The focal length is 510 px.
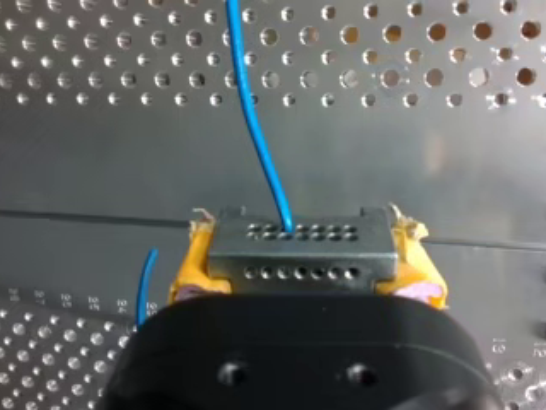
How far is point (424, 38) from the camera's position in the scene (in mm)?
240

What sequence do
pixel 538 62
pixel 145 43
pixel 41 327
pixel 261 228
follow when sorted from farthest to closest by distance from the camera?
pixel 41 327 → pixel 145 43 → pixel 538 62 → pixel 261 228

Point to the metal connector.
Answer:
[299,240]

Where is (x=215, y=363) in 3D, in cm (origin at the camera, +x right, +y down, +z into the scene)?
(-0.8, 2.3, 7.6)

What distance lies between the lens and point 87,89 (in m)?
0.305

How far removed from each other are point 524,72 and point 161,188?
7.81 inches

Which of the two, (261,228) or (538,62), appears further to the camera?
(538,62)

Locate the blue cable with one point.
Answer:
[251,111]

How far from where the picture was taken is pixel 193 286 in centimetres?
11.6

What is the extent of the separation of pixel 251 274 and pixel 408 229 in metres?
0.042

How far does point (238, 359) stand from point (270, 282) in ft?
0.142

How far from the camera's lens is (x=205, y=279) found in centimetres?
11.8

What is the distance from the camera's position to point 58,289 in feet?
1.112

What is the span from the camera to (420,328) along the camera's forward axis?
0.267 ft

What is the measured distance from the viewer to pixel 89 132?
0.308 m

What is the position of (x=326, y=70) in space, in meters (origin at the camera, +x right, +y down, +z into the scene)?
(0.027, -0.067, 0.257)

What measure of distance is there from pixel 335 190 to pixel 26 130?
19.4 cm

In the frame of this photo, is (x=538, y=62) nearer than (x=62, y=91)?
Yes

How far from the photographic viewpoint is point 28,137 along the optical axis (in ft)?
1.068
